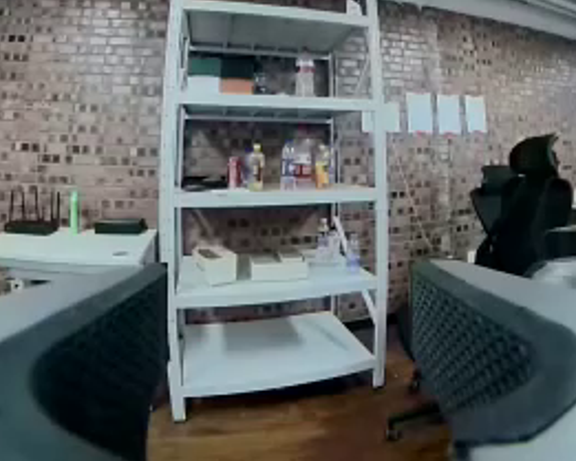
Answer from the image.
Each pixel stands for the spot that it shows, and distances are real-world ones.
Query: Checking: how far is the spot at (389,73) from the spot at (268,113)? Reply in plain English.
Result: approx 99 cm
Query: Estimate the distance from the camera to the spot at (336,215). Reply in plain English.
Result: About 216 cm.
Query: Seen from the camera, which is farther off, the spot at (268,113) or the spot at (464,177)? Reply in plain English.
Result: The spot at (464,177) sits farther back.
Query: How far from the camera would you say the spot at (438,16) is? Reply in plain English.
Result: Somewhere near 218 cm.
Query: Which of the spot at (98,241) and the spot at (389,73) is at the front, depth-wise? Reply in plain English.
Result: The spot at (98,241) is nearer the lens.
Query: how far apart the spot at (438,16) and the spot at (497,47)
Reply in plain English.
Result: About 73 cm, straight-line.
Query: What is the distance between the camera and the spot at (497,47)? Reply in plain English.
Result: Maybe 238 cm.
